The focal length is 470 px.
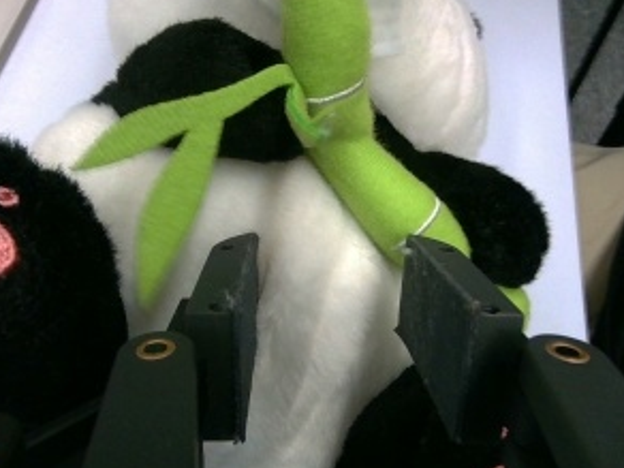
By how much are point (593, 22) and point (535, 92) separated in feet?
3.757

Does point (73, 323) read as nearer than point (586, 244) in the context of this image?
Yes

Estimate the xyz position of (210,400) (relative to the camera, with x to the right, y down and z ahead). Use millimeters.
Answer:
(-16, 26, 70)

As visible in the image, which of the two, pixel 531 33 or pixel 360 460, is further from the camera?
pixel 531 33

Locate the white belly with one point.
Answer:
[319,306]

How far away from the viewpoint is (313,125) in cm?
11.7

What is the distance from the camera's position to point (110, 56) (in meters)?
0.251

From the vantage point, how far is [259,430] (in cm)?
9.3

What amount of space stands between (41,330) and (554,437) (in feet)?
0.245

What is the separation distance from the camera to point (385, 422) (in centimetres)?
9.5

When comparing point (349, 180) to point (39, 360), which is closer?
point (39, 360)

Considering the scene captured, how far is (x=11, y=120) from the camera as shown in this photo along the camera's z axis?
0.768ft

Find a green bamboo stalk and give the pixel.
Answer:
[340,122]

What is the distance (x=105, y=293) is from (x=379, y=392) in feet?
0.190

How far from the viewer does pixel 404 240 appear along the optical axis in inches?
3.82

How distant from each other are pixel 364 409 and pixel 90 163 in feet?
0.245

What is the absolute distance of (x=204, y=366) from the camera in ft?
0.224

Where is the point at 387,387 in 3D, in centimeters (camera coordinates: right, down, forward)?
(1.6, 3.2, 9.7)

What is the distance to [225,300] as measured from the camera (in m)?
0.071
